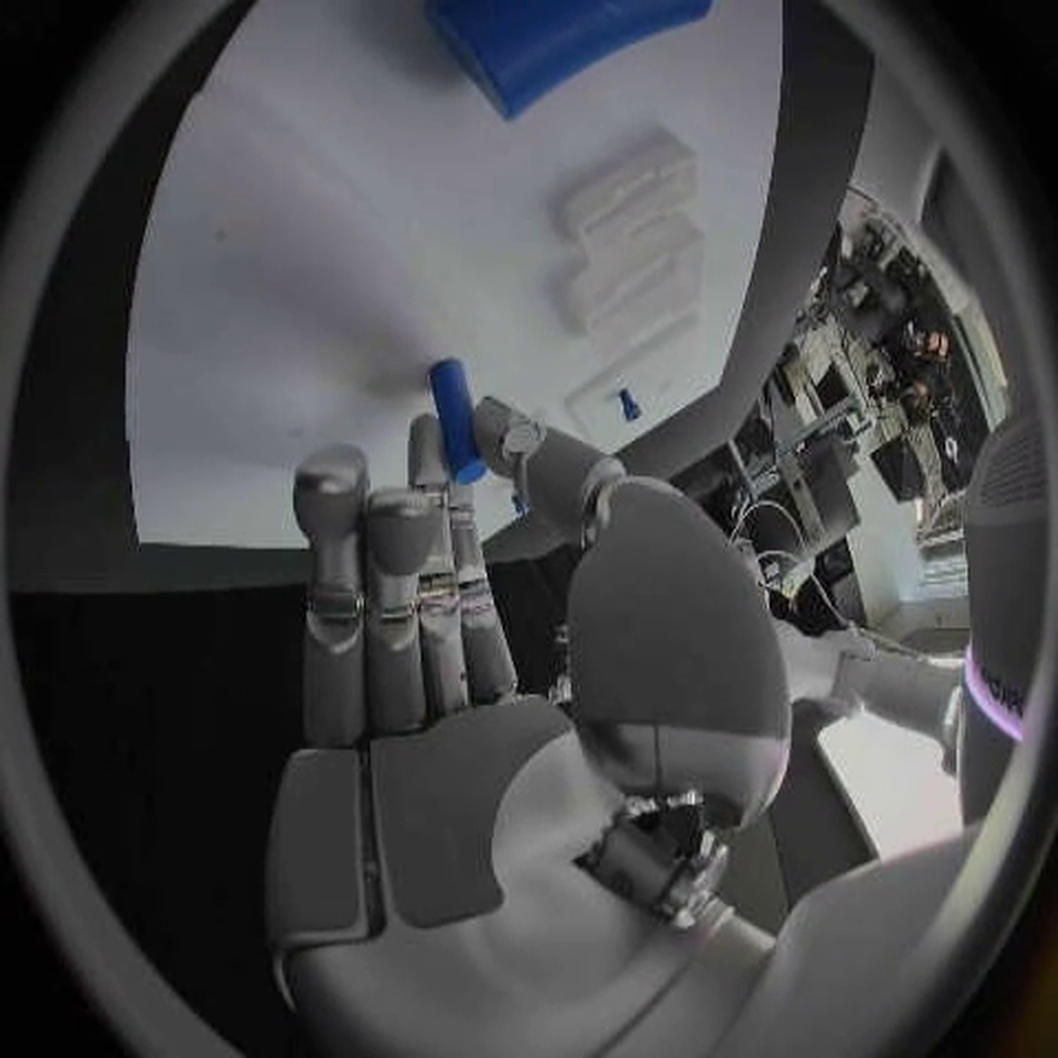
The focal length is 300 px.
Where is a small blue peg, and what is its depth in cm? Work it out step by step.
Pixel: (457, 417)
Edges: (443, 360), (472, 482)
Size in the image = √((472 - 443)² + (482 - 360)²) = 125 px
Real size ≈ 4.8 cm
Depth = focal length · real size / size in the image = 300 · 4.8 / 125 = 11.5 cm
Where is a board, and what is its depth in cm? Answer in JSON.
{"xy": [309, 289], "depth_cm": 7.6}
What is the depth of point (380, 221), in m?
0.070
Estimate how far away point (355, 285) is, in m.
0.084
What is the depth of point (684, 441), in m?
0.448
